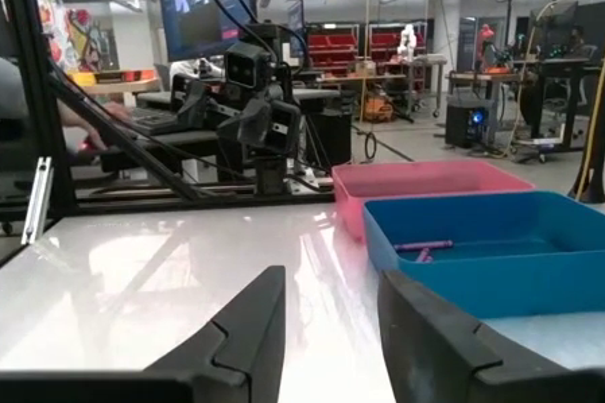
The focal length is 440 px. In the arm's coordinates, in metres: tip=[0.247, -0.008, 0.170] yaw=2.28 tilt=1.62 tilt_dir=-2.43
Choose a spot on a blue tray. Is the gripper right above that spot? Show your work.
Blue tray: at (545, 258)
Spot straight below the gripper: below the image
Error right in the image ≈ 0.244 m
Error up in the image ≈ 0.303 m
Image right, in the arm's axes = (cos(yaw), sin(yaw)) = (cos(2.28), sin(2.28)) = (-0.651, 0.759)
Image up, in the arm's axes = (-sin(yaw), cos(yaw)) = (-0.759, -0.651)
Move = error right · image right + error up · image up = 0.244 · (-0.651, 0.759) + 0.303 · (-0.759, -0.651) = (-0.389, -0.012) m
Goal = tip + move = (0.247, -0.008) + (-0.389, -0.012) = (-0.142, -0.020) m
Length of the move = √((-0.389)² + (-0.012)²) = 0.389 m
Lined up (within 0.02 m)? 0.389 ≥ 0.02, so no
